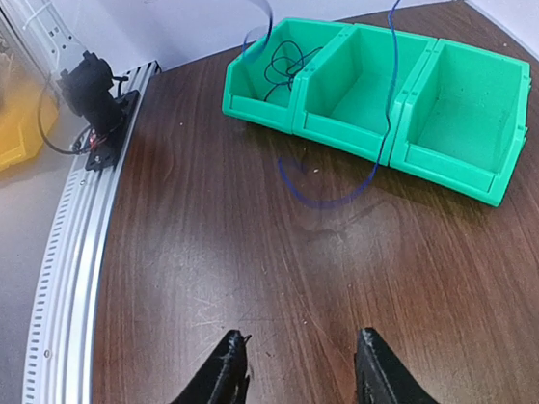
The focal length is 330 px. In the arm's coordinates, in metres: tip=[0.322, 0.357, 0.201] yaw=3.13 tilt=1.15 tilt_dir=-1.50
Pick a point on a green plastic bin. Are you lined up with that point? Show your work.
Green plastic bin: at (461, 136)
Spot straight below the gripper: (342, 384)
Gap right in the image ≈ 0.169 m
Gap up in the image ≈ 0.247 m
Image right, in the arm's axes = (cos(yaw), sin(yaw)) = (cos(3.13), sin(3.13)) = (-1.000, 0.012)
Image up, in the arm's axes = (-sin(yaw), cos(yaw)) = (-0.012, -1.000)
Move = gap right · image right + gap up · image up = 0.169 · (-1.000, 0.012) + 0.247 · (-0.012, -1.000) = (-0.172, -0.245) m
New position = tip + move = (0.322, 0.357) + (-0.172, -0.245) = (0.150, 0.112) m
Distance to move = √((-0.172)² + (-0.245)²) = 0.299 m
Lined up (within 0.02 m)? 0.299 ≥ 0.02, so no
